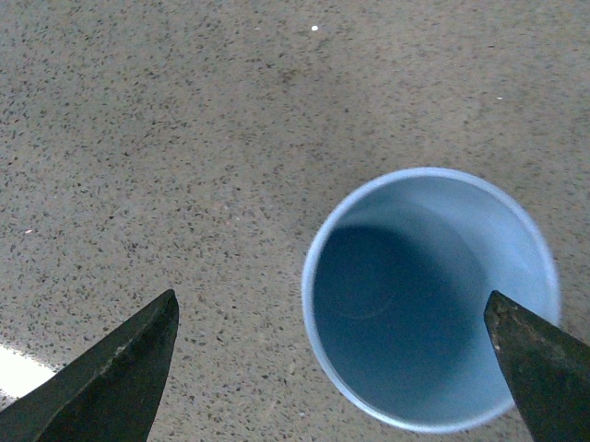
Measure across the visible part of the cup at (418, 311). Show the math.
True span: about 7.6 cm
Edge pixels: (365, 411), (488, 182)
Span in pixels = sqrt((488 - 365)^2 + (411 - 182)^2) = 260 px
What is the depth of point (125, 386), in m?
0.074
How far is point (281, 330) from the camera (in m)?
0.202
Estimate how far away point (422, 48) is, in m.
0.231
